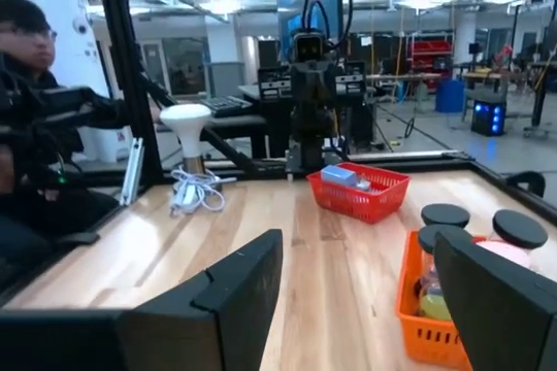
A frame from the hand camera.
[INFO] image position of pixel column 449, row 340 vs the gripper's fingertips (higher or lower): lower
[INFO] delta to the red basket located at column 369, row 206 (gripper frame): right: 0.055 m; down: 0.157 m; forward: 0.390 m
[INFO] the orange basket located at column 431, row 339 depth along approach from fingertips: 0.114 m
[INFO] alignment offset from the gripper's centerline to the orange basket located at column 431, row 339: right: 0.073 m; down: 0.154 m
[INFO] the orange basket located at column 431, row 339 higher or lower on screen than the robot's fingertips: lower
